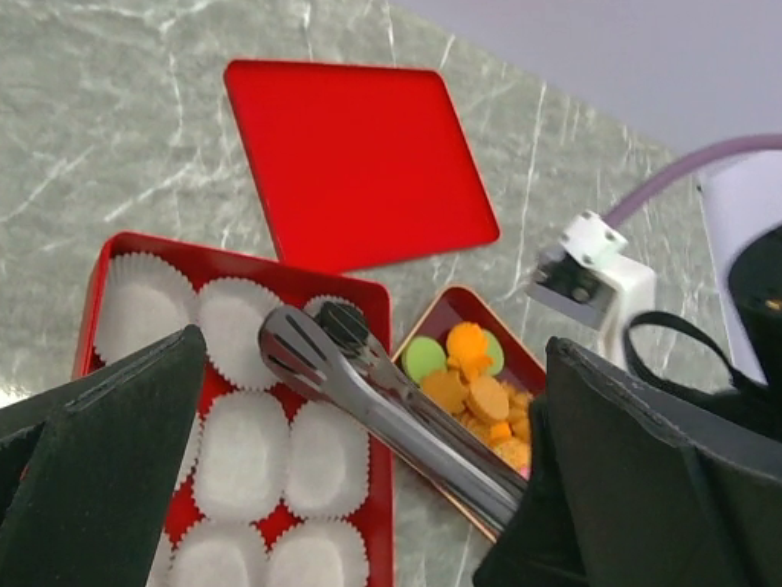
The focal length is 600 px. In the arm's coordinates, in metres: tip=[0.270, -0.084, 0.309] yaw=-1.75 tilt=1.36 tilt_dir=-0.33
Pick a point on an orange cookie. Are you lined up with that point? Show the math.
Orange cookie: at (487, 398)
Going straight down, the gripper lands at: (126, 466)
Offset right in the image ~ 0.266 m
Offset up in the image ~ 0.074 m
Image right, in the arm's axes = (cos(yaw), sin(yaw)) = (cos(-1.75), sin(-1.75)) = (-0.178, -0.984)
Image up, in the arm's axes = (-sin(yaw), cos(yaw)) = (0.984, -0.178)
Move = offset right * image right + offset up * image up = 0.266 * (-0.178, -0.984) + 0.074 * (0.984, -0.178) = (0.025, -0.275) m
Goal = tip + move = (0.270, -0.084) + (0.025, -0.275) = (0.295, -0.359) m
Length of the move = sqrt(0.025**2 + (-0.275)**2) = 0.276 m
Lined up (within 0.02 m)? 0.276 >= 0.02, so no
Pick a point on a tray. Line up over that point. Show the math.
Tray: at (203, 263)
Going straight down, the gripper lands at: (126, 466)
Offset right in the image ~ 0.018 m
Offset up in the image ~ 0.131 m
Image right, in the arm's axes = (cos(yaw), sin(yaw)) = (cos(-1.75), sin(-1.75)) = (-0.178, -0.984)
Image up, in the arm's axes = (-sin(yaw), cos(yaw)) = (0.984, -0.178)
Move = offset right * image right + offset up * image up = 0.018 * (-0.178, -0.984) + 0.131 * (0.984, -0.178) = (0.126, -0.041) m
Goal = tip + move = (0.270, -0.084) + (0.126, -0.041) = (0.396, -0.125) m
Length of the move = sqrt(0.126**2 + (-0.041)**2) = 0.133 m
Already lined up (within 0.02 m)? 0.133 >= 0.02, so no
